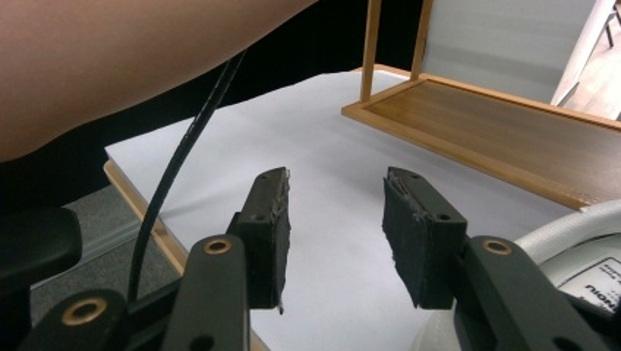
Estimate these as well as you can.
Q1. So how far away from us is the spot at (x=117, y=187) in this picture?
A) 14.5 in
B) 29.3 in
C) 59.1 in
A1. A) 14.5 in

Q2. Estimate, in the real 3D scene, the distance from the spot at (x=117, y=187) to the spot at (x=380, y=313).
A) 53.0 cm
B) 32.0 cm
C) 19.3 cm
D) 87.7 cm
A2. B) 32.0 cm

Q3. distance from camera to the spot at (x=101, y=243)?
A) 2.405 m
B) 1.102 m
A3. B) 1.102 m

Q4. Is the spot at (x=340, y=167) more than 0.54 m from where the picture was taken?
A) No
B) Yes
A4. A) No

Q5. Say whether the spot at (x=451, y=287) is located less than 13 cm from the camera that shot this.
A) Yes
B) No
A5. A) Yes

